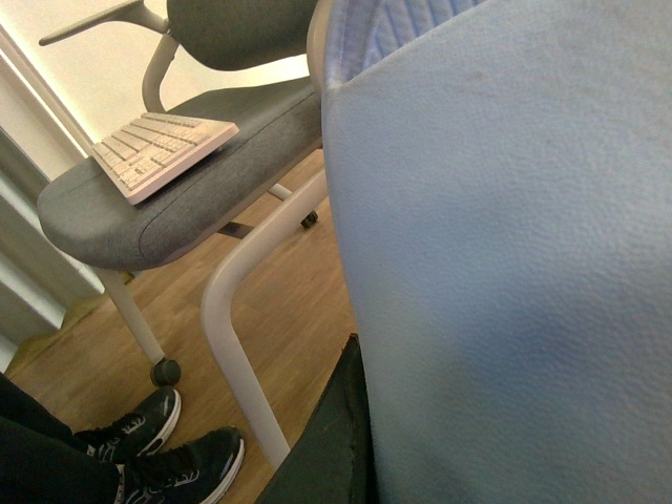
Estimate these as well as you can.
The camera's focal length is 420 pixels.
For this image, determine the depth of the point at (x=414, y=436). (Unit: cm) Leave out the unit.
6.7
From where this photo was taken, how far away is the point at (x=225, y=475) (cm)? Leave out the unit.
66.2
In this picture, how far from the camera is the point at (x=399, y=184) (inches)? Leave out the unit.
2.6
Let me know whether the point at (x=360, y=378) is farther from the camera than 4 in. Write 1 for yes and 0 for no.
0
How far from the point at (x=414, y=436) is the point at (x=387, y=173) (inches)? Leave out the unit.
1.7
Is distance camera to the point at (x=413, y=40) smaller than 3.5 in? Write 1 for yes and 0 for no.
1
